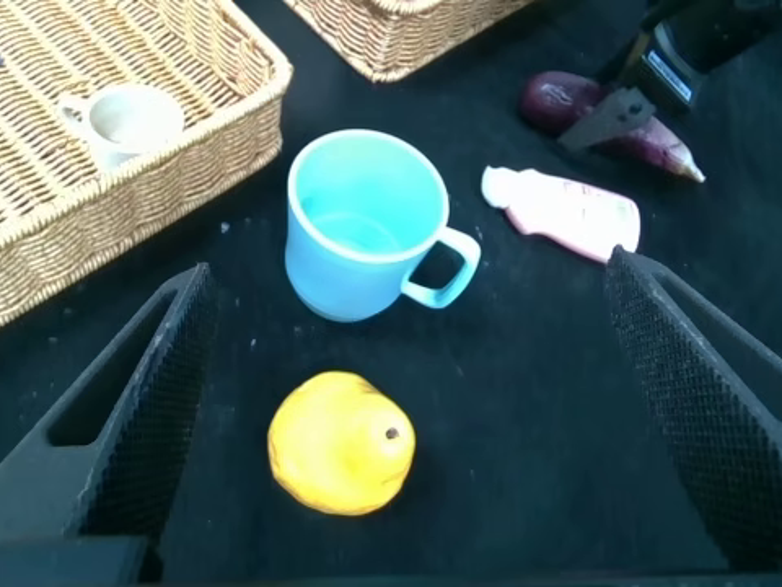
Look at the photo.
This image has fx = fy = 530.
Operator: If you rotated this photo by 180 degrees, would the yellow pear-like fruit at (341, 442) be the higher of the two, compared with the light blue mug?
Robot: yes
Operator: If fog creeps into the image from the bottom edge, which of the yellow pear-like fruit at (341, 442) or the light blue mug is swallowed first?
Robot: the yellow pear-like fruit
